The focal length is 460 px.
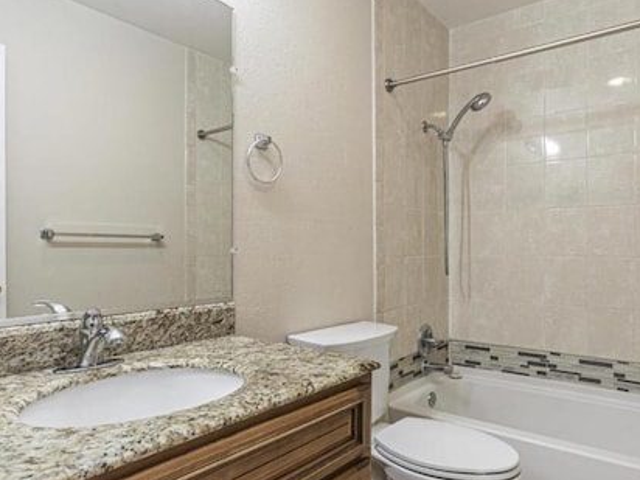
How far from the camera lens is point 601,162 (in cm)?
212

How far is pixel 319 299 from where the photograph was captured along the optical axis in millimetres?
1735

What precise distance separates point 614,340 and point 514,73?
1437mm

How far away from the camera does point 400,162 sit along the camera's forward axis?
2.21m

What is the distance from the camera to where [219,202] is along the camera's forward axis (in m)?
1.41

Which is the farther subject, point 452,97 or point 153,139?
point 452,97

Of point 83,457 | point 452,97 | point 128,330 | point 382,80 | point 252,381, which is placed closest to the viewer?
point 83,457

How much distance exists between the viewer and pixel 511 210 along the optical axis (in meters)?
2.38

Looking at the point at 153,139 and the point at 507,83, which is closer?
the point at 153,139

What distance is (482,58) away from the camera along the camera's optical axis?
2.57 meters

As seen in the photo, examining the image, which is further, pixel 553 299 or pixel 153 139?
pixel 553 299

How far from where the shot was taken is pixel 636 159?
6.65 ft

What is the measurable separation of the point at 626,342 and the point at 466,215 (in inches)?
39.8

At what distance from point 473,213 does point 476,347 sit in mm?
749

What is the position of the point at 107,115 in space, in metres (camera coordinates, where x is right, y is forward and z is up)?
(-0.51, 1.17, 0.30)

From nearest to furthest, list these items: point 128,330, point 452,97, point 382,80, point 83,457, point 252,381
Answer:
point 83,457, point 252,381, point 128,330, point 382,80, point 452,97

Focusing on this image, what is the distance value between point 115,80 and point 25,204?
390mm

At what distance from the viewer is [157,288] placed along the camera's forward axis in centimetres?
125

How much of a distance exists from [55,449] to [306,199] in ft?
4.07

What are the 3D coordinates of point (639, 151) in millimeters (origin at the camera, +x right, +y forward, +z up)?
(1447, 2018, 398)

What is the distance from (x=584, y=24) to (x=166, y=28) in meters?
2.00

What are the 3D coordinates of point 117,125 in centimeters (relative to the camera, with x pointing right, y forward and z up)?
(-50, 119, 28)

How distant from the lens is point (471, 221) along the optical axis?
253 centimetres
